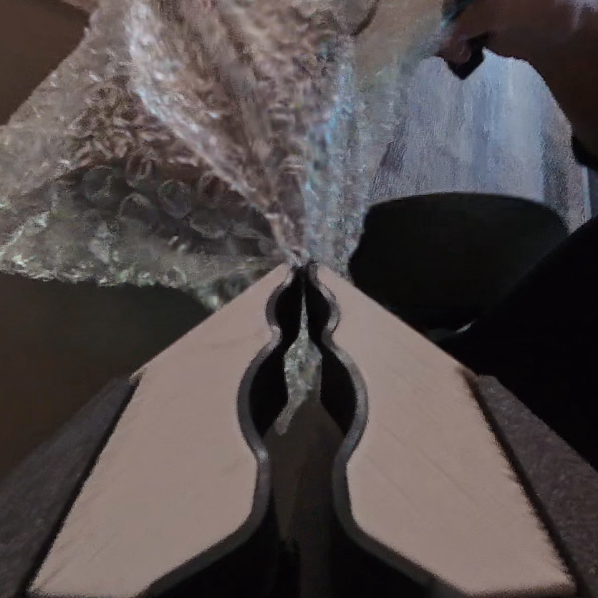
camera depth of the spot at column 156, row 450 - 0.081 m
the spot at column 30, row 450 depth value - 0.153 m
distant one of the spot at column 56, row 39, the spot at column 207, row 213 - The spot at column 56, row 39
